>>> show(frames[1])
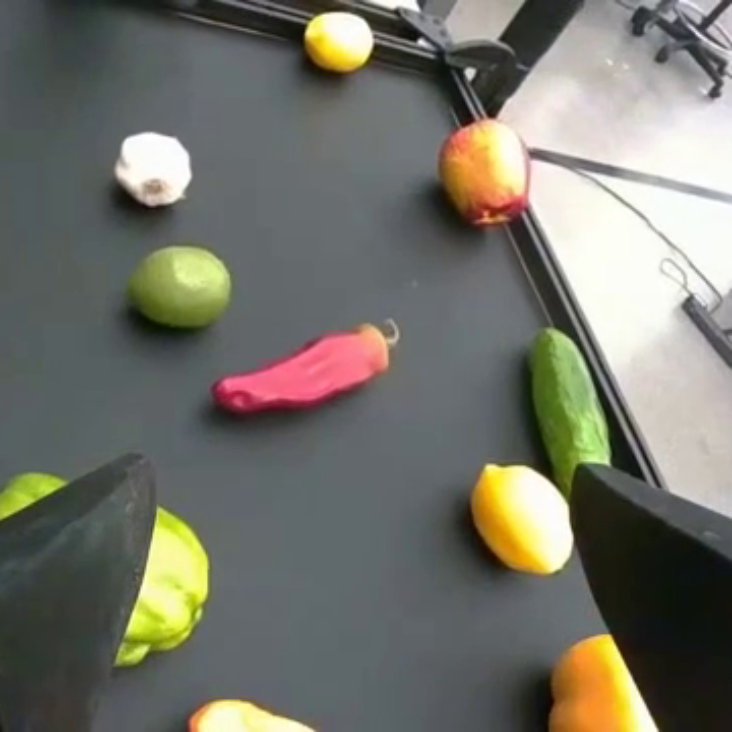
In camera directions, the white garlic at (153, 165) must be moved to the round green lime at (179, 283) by 27mm right, 82mm down and 47mm back.
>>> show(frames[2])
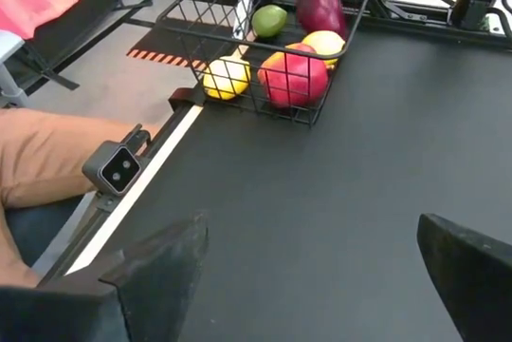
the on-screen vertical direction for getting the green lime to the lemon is down
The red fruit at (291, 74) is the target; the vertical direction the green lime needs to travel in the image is down.
